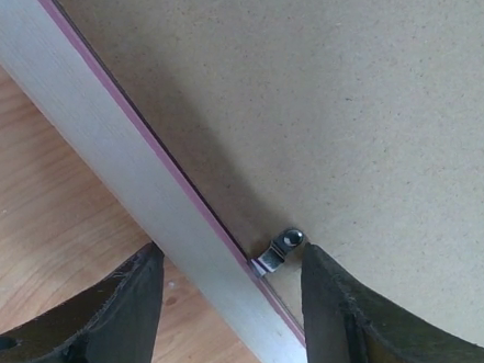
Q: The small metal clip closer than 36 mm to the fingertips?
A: Yep.
